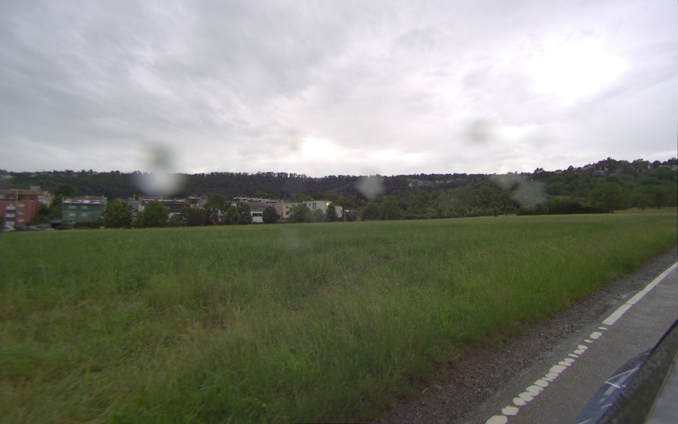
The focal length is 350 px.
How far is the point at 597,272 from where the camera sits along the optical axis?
24.7ft

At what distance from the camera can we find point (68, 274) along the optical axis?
6021 millimetres

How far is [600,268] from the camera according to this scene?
7.88 metres

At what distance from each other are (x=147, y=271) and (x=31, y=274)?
1597mm

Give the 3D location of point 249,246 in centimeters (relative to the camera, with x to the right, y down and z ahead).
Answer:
(-229, 99, 940)

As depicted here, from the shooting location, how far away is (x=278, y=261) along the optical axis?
7.93 metres

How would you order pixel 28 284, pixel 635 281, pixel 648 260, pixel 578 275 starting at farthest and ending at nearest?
1. pixel 648 260
2. pixel 635 281
3. pixel 578 275
4. pixel 28 284

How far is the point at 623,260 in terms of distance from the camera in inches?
353

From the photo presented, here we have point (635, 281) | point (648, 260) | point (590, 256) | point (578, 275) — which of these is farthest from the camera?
point (648, 260)

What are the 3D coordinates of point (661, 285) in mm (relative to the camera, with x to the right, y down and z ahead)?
(6588, 1506, 7066)

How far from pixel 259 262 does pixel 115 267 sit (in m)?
2.62

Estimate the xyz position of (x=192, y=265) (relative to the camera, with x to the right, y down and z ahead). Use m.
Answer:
(-2.66, 1.04, 6.59)

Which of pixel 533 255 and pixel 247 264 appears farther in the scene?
pixel 533 255

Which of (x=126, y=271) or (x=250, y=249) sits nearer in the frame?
(x=126, y=271)

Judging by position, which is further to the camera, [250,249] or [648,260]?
[648,260]

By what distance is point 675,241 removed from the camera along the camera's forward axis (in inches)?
599

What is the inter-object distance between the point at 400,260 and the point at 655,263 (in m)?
8.15

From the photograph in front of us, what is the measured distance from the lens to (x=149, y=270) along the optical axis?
626cm

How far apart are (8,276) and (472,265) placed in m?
7.91

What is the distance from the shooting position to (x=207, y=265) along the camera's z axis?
6.99m

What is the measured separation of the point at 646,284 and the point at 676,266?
3788mm

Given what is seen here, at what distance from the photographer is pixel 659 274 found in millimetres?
8441

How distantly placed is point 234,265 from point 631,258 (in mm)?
10030
